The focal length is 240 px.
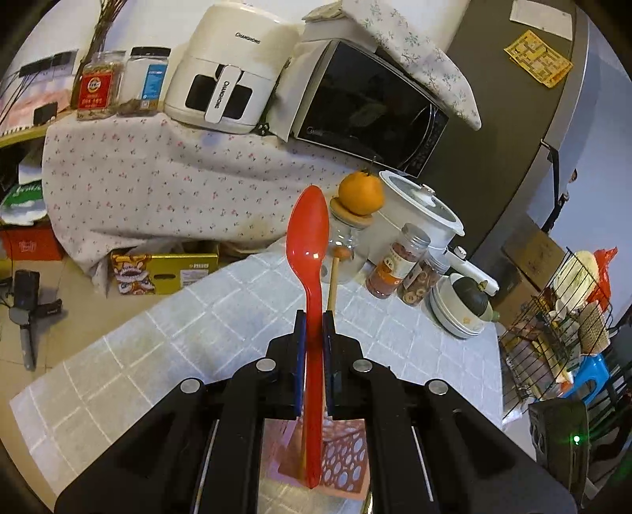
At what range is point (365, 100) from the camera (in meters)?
0.46

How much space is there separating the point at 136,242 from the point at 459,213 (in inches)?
38.66

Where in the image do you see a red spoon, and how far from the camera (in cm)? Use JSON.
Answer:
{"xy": [308, 233], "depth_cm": 11.1}

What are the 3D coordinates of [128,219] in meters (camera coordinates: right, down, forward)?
(-0.415, -0.088, 0.417)

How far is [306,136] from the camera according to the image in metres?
0.47

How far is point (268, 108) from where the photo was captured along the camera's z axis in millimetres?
509

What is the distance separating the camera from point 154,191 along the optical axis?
0.42 m

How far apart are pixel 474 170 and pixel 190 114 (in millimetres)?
862

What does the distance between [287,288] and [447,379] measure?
0.34 meters

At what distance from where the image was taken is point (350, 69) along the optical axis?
38.8 cm

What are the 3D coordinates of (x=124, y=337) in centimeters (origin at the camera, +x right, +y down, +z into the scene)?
(-22.8, 9.3, 21.2)

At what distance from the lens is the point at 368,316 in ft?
1.35

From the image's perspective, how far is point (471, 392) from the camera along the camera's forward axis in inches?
13.65

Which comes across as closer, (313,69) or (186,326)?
(186,326)

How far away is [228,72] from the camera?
0.31 m

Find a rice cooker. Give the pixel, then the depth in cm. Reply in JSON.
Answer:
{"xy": [415, 213], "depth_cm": 43.6}

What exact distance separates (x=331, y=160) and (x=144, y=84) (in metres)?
0.49

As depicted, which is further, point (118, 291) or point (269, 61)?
point (118, 291)

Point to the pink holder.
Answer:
(344, 471)

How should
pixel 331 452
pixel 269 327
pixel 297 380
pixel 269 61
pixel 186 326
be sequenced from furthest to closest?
pixel 269 61 > pixel 269 327 > pixel 186 326 > pixel 331 452 > pixel 297 380
